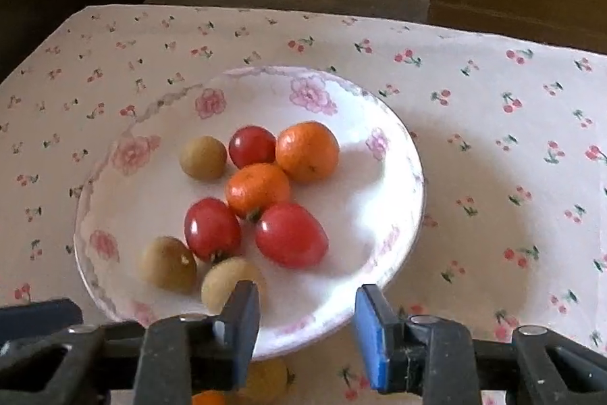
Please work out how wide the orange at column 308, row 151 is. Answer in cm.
3.4 cm
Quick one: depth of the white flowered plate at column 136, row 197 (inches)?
11.2 in
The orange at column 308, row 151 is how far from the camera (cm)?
26.7 cm
